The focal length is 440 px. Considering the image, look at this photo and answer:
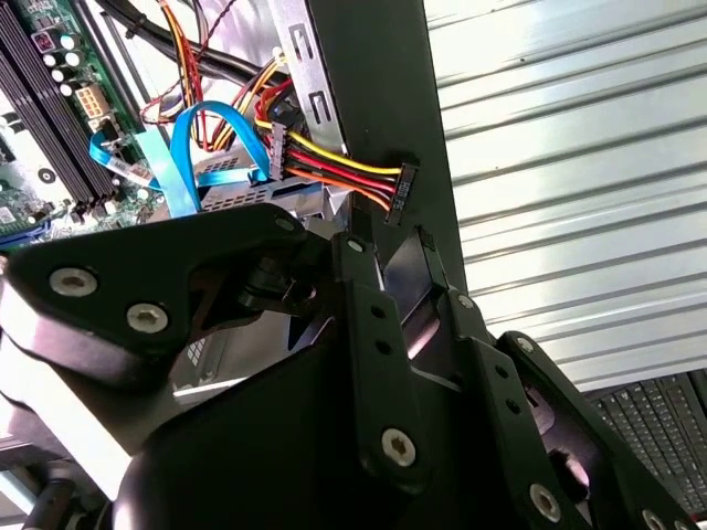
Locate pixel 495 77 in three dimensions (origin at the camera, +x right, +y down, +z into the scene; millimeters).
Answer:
(105, -136, 319)

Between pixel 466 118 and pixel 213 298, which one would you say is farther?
pixel 466 118

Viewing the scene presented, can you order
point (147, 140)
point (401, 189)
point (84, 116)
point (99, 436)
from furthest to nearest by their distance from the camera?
1. point (84, 116)
2. point (401, 189)
3. point (147, 140)
4. point (99, 436)

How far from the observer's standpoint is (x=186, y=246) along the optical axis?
3.43 inches

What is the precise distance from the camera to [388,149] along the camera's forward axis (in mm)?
164

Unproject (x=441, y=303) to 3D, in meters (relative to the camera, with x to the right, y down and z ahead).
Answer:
(0.025, 0.011, 0.123)

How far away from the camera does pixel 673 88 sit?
32.6 cm

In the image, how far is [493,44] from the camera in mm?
306

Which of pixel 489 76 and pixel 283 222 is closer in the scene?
pixel 283 222

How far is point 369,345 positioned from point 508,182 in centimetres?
32.2

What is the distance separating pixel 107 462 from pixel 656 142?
421mm

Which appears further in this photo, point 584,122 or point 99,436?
point 584,122

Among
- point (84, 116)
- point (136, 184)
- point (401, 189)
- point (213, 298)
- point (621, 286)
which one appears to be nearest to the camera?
point (213, 298)

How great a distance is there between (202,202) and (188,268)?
0.603ft

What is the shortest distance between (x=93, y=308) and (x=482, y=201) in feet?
1.14

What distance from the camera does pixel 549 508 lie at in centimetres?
6.7

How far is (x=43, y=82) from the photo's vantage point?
285mm

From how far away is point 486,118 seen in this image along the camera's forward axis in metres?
0.34

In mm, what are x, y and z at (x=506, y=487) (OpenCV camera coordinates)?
(24, 35, 67)

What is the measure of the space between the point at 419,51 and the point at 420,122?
0.02m

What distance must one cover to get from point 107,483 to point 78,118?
1.022 ft

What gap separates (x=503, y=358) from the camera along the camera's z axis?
0.324ft

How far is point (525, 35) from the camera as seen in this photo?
0.30m
